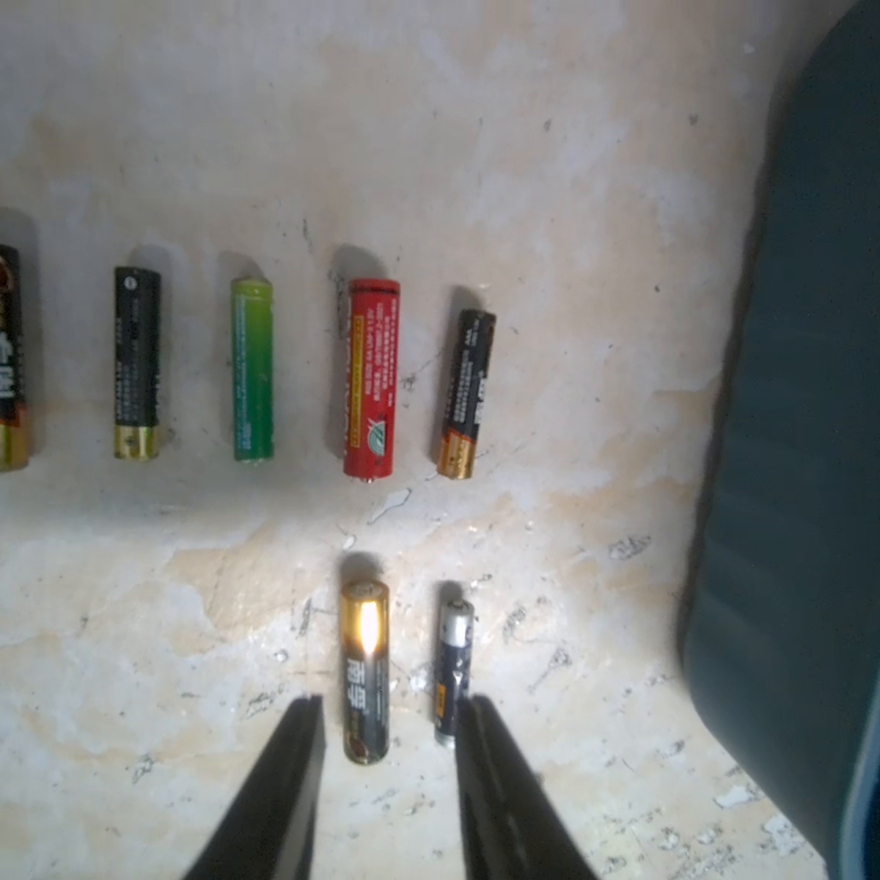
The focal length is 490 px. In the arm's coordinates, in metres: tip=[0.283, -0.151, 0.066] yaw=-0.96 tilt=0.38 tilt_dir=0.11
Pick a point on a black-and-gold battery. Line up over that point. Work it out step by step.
Black-and-gold battery: at (364, 594)
Where the gripper would land: (374, 614)
Gap right in the picture ≈ -0.002 m
Gap up in the picture ≈ 0.005 m
Picture right, in the arm's axes = (cos(yaw), sin(yaw)) = (cos(-0.96), sin(-0.96)) = (0.574, -0.819)
Picture up, in the arm's axes = (-sin(yaw), cos(yaw)) = (0.819, 0.574)
Move = gap right × picture right + gap up × picture up = -0.002 × (0.574, -0.819) + 0.005 × (0.819, 0.574) = (0.003, 0.005) m
Target = tip + move = (0.283, -0.151) + (0.003, 0.005) = (0.286, -0.146) m
Length of the move = √(0.003² + 0.005²) = 0.006 m
Already lined up (within 0.02 m)? 0.006 < 0.02, so yes
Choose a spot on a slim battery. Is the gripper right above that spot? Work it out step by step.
Slim battery: at (251, 295)
Where the gripper would land: (374, 614)
Gap right in the picture ≈ -0.029 m
Gap up in the picture ≈ 0.080 m
Picture right, in the arm's axes = (cos(yaw), sin(yaw)) = (cos(-0.96), sin(-0.96)) = (0.574, -0.819)
Picture up, in the arm's axes = (-sin(yaw), cos(yaw)) = (0.819, 0.574)
Move = gap right × picture right + gap up × picture up = -0.029 × (0.574, -0.819) + 0.080 × (0.819, 0.574) = (0.049, 0.070) m
Target = tip + move = (0.283, -0.151) + (0.049, 0.070) = (0.332, -0.081) m
Length of the move = √(0.049² + 0.070²) = 0.085 m
Lined up (within 0.02 m)? 0.085 ≥ 0.02, so no
